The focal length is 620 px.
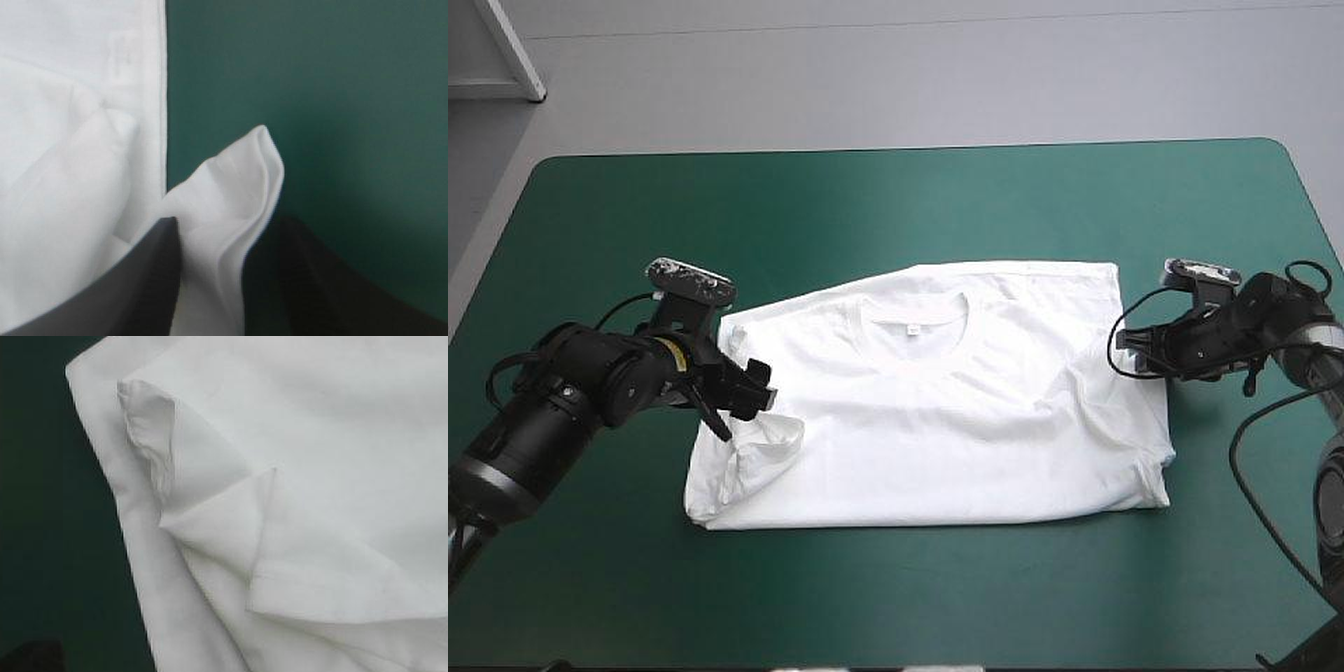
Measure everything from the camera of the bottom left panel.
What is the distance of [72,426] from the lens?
0.29 meters

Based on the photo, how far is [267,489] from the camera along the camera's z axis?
266 mm

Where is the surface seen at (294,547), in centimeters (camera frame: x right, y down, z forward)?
(2.9, 1.8, 25.6)

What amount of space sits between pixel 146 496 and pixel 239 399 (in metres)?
0.06

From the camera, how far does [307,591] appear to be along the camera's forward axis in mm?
244

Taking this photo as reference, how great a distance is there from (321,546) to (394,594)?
0.04 m

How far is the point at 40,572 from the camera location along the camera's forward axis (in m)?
0.29

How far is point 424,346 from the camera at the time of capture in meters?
0.27

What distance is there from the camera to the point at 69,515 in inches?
11.32

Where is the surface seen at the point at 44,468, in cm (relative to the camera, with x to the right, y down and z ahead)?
(-8.1, -1.6, 29.4)

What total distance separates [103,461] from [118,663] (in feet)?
0.29

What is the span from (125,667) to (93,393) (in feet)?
0.41

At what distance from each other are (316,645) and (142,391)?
129 mm

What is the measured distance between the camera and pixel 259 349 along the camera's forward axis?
0.937ft

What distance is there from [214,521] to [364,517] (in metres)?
0.07

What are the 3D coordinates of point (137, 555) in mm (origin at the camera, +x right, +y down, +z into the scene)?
(-37, 22, 273)

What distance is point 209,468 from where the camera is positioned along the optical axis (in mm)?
264

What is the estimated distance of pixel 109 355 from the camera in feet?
0.97
